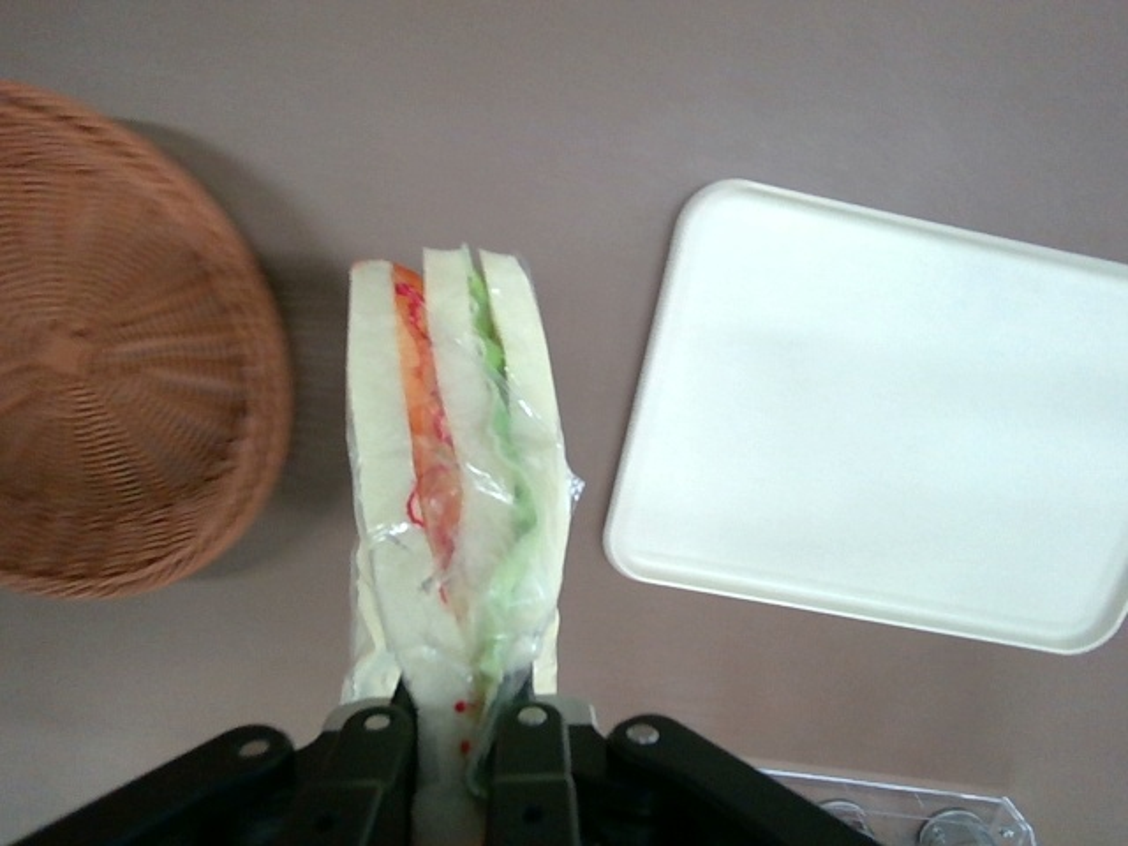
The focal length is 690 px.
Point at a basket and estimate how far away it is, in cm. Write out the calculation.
Location: (126, 353)
Edges: (146, 140), (146, 589)
Apparent size = 589 - 140 = 449 px
Actual size ≈ 26.1 cm
Depth = focal length * actual size / apparent size = 690 * 26.1 / 449 = 40.1 cm
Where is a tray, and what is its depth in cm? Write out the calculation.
Location: (880, 416)
Edges: (857, 617), (926, 223)
Apparent size = sqrt((926 - 857)^2 + (617 - 223)^2) = 400 px
Actual size ≈ 27.4 cm
Depth = focal length * actual size / apparent size = 690 * 27.4 / 400 = 47.3 cm
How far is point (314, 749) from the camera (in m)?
0.114
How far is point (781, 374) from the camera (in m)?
0.442
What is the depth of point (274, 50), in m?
0.384
